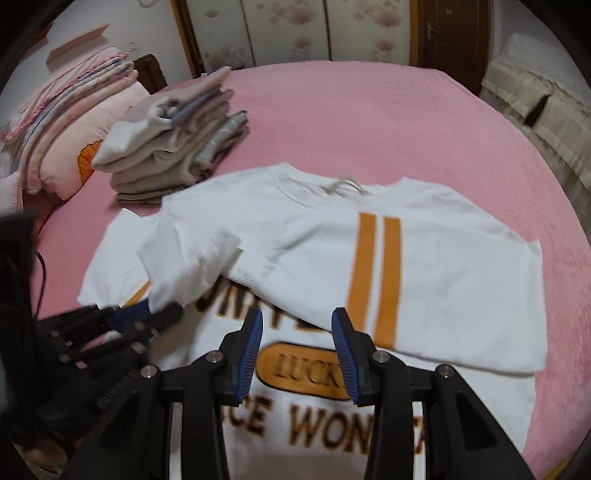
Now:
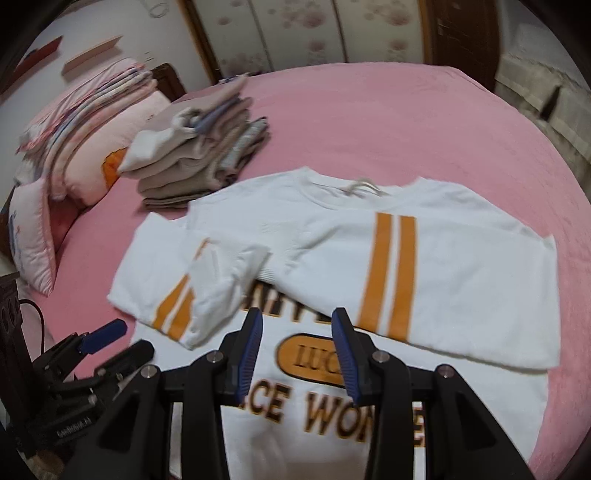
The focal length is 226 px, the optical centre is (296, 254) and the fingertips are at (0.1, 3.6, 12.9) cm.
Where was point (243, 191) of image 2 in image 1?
[219, 186]
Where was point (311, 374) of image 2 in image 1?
[293, 385]
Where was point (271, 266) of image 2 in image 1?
[247, 268]
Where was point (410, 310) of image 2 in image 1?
[396, 315]
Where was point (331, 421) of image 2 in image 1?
[316, 433]
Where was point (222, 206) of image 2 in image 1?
[197, 203]
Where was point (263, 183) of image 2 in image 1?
[240, 179]
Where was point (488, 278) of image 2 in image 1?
[475, 281]
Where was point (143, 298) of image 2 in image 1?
[111, 299]
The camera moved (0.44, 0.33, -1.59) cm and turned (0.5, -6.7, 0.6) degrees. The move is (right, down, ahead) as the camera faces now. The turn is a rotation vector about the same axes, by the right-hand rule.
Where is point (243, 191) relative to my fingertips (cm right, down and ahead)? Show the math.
Same point in image 1: (219, 186)
Lens distortion: small
Corrected for the turn = (219, 186) rotated by (-0.5, 6.7, -0.6) degrees = (247, 191)
Parallax in x = 247 - 243 = 4 px, too small to triangulate
Depth by eye ≈ 33.4 cm
Right of the camera ≈ -8.2 cm
Down from the camera ≈ -9.9 cm
Offset = (right, down, depth) - fingertips = (-8.2, -9.9, 33.4) - (0.1, 3.6, 12.9) = (-8.3, -13.5, 20.5) cm
Would the fingertips close on that exact spot? no
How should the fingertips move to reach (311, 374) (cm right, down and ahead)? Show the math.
Same point in image 1: (293, 385)
Lens distortion: too large to triangulate
Depth by eye ≈ 17.5 cm
Right of the camera ≈ 1.3 cm
Down from the camera ≈ 10.3 cm
Offset = (right, down, depth) - fingertips = (1.3, 10.3, 17.5) - (0.1, 3.6, 12.9) = (1.2, 6.7, 4.6) cm
Would the fingertips close on that exact spot? no
